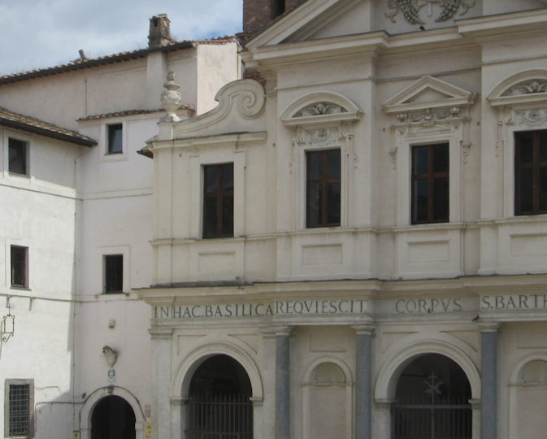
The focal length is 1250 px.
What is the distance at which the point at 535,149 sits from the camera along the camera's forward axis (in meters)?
23.8

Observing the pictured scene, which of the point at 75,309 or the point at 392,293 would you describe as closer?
the point at 392,293

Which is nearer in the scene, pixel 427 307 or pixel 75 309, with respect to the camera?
pixel 427 307

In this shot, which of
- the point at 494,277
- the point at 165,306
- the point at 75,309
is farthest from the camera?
the point at 75,309

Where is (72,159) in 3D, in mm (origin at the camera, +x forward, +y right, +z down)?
(33754, -5424, -1620)

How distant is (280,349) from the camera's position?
84.9 ft

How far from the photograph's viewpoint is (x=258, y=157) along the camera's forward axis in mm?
27039

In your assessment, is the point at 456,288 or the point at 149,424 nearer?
the point at 456,288

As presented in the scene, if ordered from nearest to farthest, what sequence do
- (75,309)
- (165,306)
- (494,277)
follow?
(494,277), (165,306), (75,309)

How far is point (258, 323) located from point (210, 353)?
1.38 m

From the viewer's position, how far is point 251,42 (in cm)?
2669

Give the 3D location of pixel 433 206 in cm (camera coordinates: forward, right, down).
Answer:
(2512, 323, -26)

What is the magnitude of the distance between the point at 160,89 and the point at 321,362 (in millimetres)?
11197

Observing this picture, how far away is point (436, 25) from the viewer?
25.3m

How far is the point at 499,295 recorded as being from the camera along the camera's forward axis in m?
23.7

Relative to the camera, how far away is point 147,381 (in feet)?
106

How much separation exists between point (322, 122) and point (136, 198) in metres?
8.77

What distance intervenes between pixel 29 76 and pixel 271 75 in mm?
11441

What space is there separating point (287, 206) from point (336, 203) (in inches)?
40.8

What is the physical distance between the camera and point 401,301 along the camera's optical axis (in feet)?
82.6

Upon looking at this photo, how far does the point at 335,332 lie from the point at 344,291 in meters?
1.10

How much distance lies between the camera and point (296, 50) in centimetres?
2601

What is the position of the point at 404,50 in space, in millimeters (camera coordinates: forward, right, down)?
(25411, 2688, -3462)
